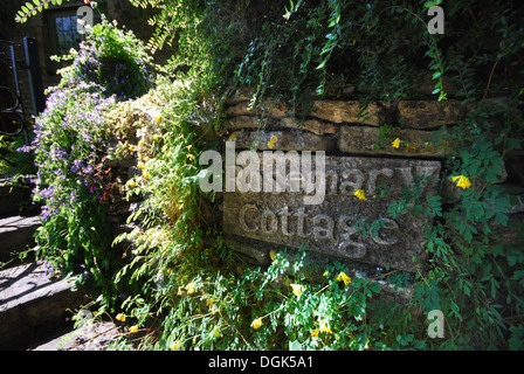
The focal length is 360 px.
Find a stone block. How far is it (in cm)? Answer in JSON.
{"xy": [336, 214], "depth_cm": 90.6}
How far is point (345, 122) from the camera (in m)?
0.886
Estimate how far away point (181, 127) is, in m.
1.117
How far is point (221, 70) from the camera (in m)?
1.005
